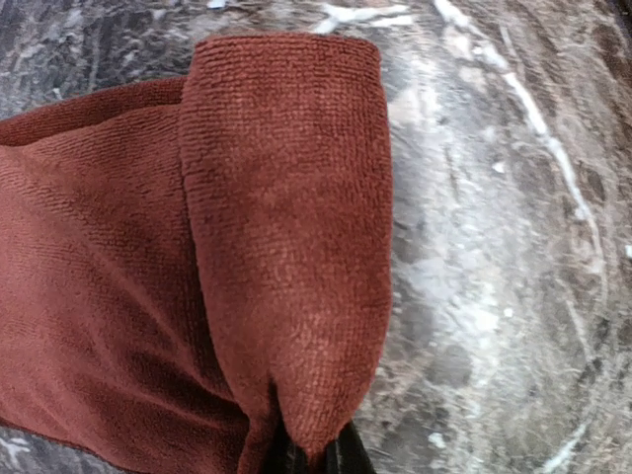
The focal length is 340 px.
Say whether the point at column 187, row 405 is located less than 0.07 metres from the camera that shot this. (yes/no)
No.

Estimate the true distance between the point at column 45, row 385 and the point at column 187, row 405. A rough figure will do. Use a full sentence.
The real-world distance between the point at column 45, row 385 and the point at column 187, row 405 is approximately 0.06 metres.

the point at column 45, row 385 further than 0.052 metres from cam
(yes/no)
Yes.

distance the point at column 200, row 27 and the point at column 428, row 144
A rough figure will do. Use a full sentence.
The estimated distance from the point at column 428, row 144 to the point at column 200, row 27 is 0.09 metres.

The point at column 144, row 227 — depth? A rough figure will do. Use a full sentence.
The camera is separated from the point at column 144, row 227 by 0.08 metres.

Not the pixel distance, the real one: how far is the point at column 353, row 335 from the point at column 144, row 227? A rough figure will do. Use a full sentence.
The estimated distance from the point at column 144, row 227 to the point at column 353, row 335 is 0.06 metres.

